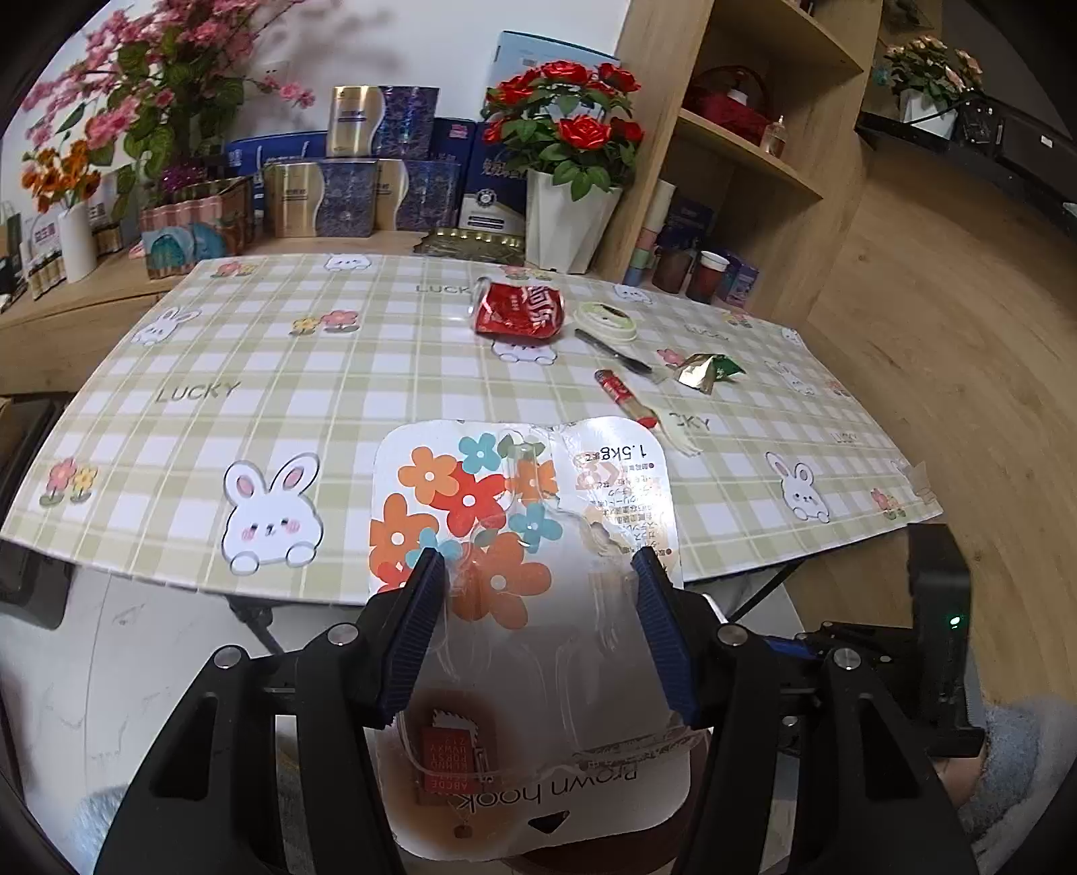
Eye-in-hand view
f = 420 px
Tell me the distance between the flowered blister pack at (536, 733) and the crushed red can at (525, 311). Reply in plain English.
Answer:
Approximately 403 mm.
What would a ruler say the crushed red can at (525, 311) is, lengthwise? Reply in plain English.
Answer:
Looks like 99 mm.
